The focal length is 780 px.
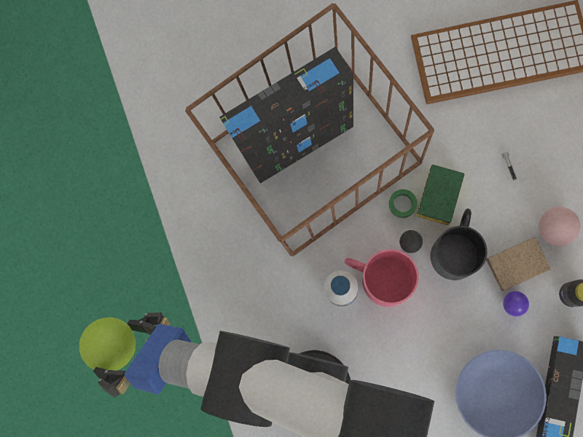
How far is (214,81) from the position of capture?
142.9 centimetres

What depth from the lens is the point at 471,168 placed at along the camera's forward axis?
4.484 feet

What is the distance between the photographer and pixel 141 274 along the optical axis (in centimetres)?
219.4

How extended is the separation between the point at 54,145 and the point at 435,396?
143.6cm

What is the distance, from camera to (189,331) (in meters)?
2.16

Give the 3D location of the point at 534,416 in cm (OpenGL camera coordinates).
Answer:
(39.8, -32.5, -127.2)

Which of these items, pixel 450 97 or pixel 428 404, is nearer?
pixel 428 404

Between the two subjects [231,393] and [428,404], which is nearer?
[428,404]

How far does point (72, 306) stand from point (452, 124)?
1.29 m

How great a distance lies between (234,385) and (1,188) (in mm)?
1528

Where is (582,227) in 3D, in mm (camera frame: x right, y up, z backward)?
(501, -16, -1336)

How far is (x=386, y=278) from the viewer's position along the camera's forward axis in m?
1.35

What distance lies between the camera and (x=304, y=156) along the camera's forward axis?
1394 millimetres

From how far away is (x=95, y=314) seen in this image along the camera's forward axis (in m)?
2.19

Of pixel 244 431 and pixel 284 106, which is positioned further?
pixel 244 431

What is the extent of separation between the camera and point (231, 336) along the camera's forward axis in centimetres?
99.8

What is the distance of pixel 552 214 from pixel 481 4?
1.347 ft
